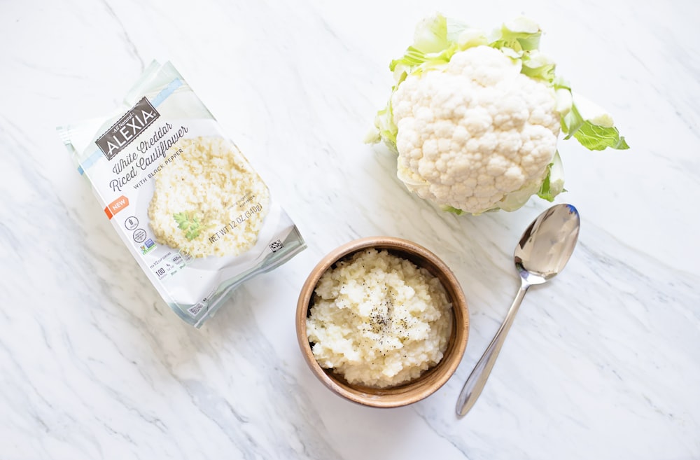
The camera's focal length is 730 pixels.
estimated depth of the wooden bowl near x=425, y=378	605 mm
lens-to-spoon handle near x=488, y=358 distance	634 mm
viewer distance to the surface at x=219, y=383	631 mm
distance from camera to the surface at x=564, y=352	647 mm
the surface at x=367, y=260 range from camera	602 mm
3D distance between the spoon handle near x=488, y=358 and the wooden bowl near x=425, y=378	66 mm
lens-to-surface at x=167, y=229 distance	569 mm
